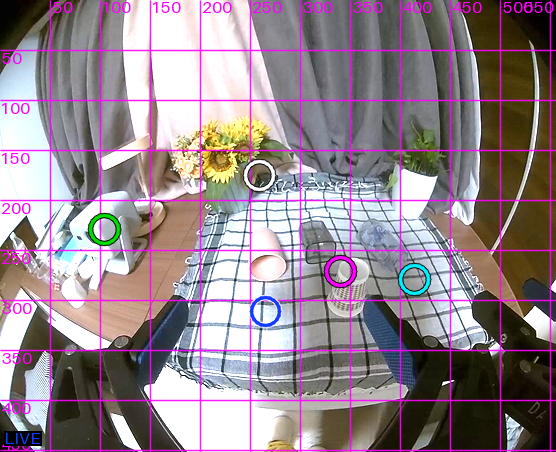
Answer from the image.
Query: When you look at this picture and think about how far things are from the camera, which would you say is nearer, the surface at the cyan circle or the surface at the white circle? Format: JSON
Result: {"answer": "surface at the cyan circle"}
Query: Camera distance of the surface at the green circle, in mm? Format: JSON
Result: {"answer_mm": 371}
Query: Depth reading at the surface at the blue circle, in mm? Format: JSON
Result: {"answer_mm": 377}
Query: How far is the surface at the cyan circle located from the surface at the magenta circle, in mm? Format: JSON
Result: {"answer_mm": 220}
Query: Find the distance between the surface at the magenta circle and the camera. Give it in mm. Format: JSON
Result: {"answer_mm": 324}
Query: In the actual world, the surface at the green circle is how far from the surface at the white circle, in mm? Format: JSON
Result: {"answer_mm": 525}
